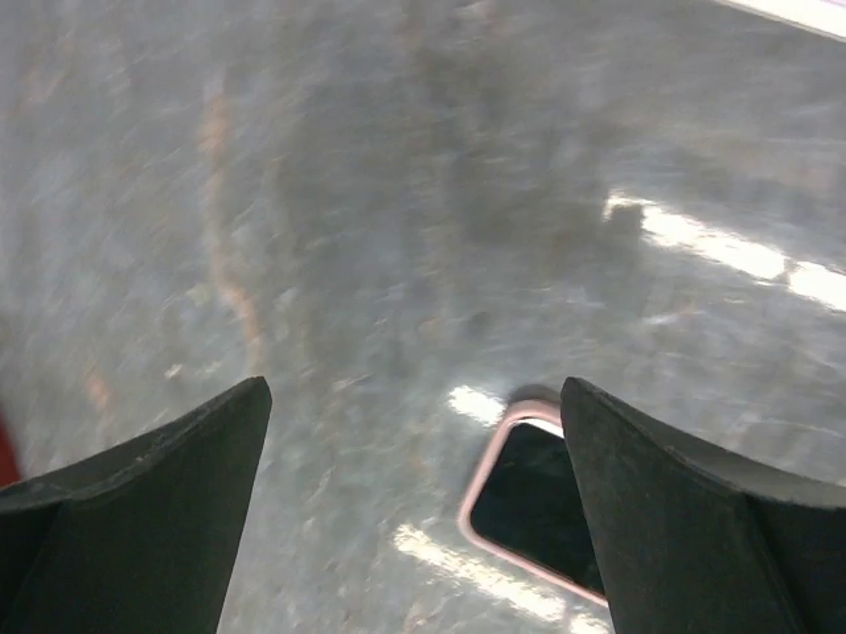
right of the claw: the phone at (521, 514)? Yes.
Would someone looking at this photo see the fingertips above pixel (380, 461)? Yes.
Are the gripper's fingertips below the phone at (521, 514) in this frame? No.
